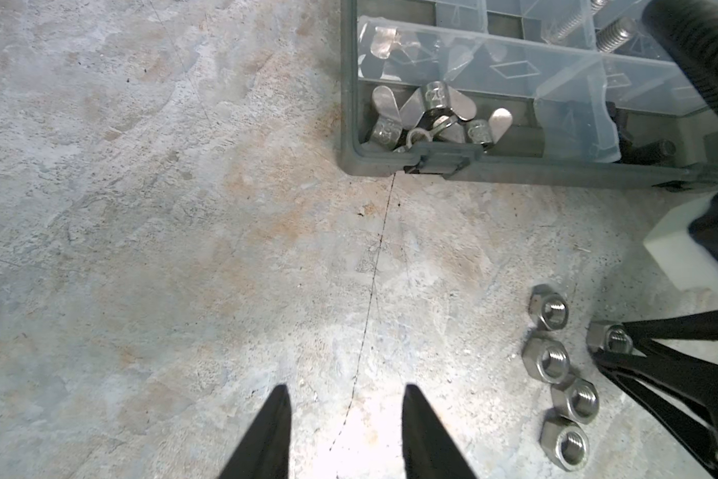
Stitching this image onto the right end of a panorama, would the leading nut @ [607, 336] sit nearer the stitch line than the far edge?
no

After turning this image 90 degrees to the left, is the silver nut @ [563, 436] in the top or bottom half?
top

